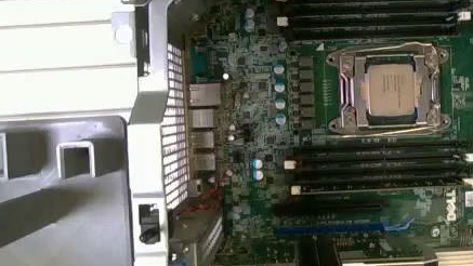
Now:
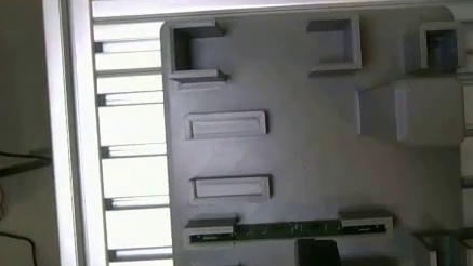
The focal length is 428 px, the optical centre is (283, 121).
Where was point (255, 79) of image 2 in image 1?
out of view
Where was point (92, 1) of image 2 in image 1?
out of view
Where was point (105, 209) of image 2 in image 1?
out of view
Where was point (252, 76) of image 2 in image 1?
out of view
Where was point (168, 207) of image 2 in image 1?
out of view
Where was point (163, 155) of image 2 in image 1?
out of view
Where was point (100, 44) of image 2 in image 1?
out of view
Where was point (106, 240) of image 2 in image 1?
out of view
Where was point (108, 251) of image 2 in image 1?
out of view
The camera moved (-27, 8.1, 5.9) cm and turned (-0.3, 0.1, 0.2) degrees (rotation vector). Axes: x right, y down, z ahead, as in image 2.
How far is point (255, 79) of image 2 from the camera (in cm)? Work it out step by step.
Match in image 1: out of view, so can't triangulate
Estimated depth ≈ 31.4 cm
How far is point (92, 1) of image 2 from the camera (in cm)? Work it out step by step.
Match in image 1: out of view, so can't triangulate
Estimated depth ≈ 32.1 cm
